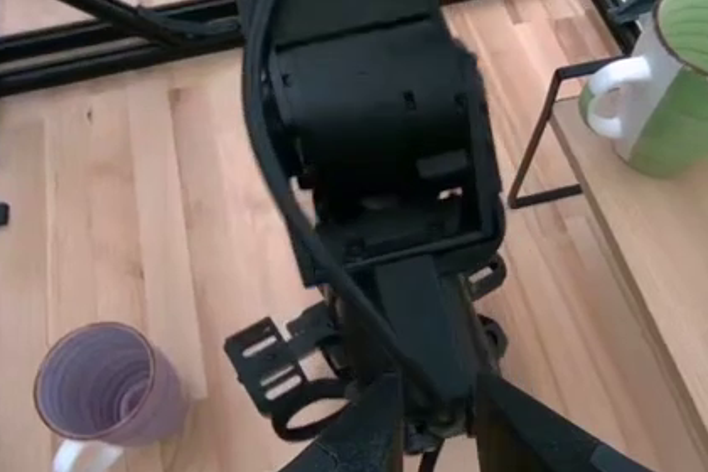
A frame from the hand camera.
### Would tapping the ribbed lilac mug from the left move it closer to the middle of the image?
yes

### Would the NumPy slice img[:, :img.shape[1] // 2] include the handle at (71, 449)?
yes

